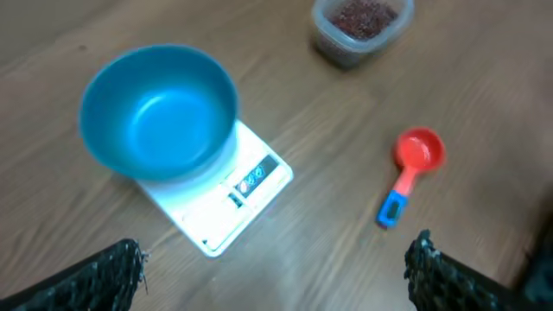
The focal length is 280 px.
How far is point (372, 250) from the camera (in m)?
0.371
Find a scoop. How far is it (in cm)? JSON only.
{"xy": [419, 154], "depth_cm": 41.2}
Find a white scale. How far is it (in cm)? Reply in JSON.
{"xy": [212, 203], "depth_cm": 35.4}
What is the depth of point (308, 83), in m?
0.457
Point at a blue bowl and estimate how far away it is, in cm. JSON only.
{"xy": [160, 107], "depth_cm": 37.1}
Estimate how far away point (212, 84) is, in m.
0.360
